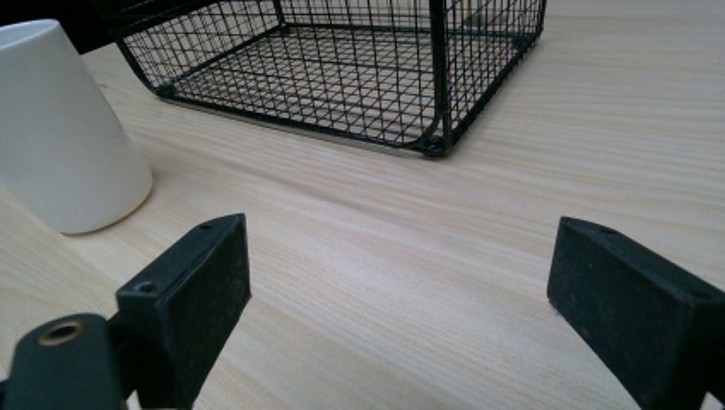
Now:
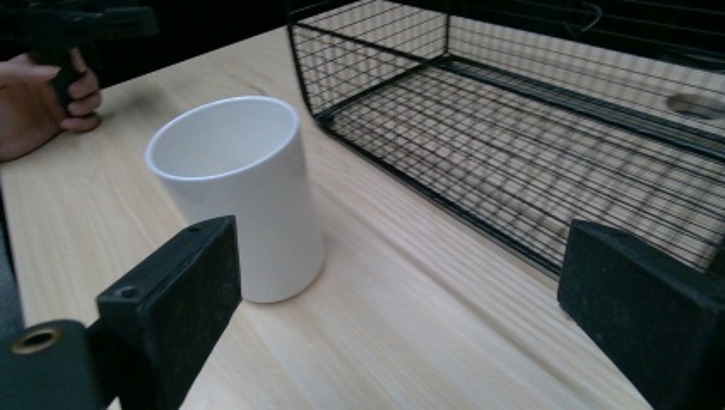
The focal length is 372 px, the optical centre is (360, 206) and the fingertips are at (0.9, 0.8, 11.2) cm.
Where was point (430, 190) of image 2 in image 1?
[265, 115]
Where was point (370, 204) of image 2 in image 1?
[202, 139]
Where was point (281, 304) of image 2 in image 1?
[107, 229]
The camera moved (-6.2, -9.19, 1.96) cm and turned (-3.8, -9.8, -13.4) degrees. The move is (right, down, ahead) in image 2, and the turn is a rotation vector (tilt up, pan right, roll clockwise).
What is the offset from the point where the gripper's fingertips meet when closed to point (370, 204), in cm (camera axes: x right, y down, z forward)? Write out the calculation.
In image 1: (202, 139)
Lens distortion: small
With the camera's turn undone = (202, 139) rotated by (3.8, 9.8, 13.4) degrees = (292, 91)
Shift in y = 91 − 204 = -113 px
Pixels from centre = 91 − 206 = -115 px
Depth = (focal length × move down − pixels from centre × move ahead) ÷ shift = (372 × (-9.19) − (-115) × 1.96) ÷ (-113) = (-3418.68 − (-225.4)) ÷ (-113) = -3193.28 ÷ (-113) = 28.3 cm
Right of the camera = (x − centre x) × depth ÷ focal length = (370 − 360) × 28.3 ÷ 372 = 0.8 cm
Down from the camera = (y − centre y) × depth ÷ focal length = (204 − 206) × 28.3 ÷ 372 = -0.2 cm
From the fingertips = (right, down, depth) − fingertips = (0.8, -0.2, 28.3) − (0.9, 0.8, 11.2) = (-0.1, -1.0, 17.1) cm
If I closed now, would that point be between the fingertips? no
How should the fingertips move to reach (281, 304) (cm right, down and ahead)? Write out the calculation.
In image 1: (107, 229)
Lens distortion: small
With the camera's turn undone = (107, 229) rotated by (3.8, 9.8, 13.4) degrees = (194, 157)
Shift in y = 157 − 304 = -147 px
Pixels from centre = 157 − 206 = -49 px
Depth = (focal length × move down − pixels from centre × move ahead) ÷ shift = (372 × (-9.19) − (-49) × 1.96) ÷ (-147) = (-3418.68 − (-96.04)) ÷ (-147) = -3322.64 ÷ (-147) = 22.6 cm
Right of the camera = (x − centre x) × depth ÷ focal length = (281 − 360) × 22.6 ÷ 372 = -4.8 cm
Down from the camera = (y − centre y) × depth ÷ focal length = (304 − 206) × 22.6 ÷ 372 = 6.0 cm
From the fingertips = (right, down, depth) − fingertips = (-4.8, 6.0, 22.6) − (0.9, 0.8, 11.2) = (-5.7, 5.2, 11.4) cm
If I closed now, would that point be between the fingertips? no
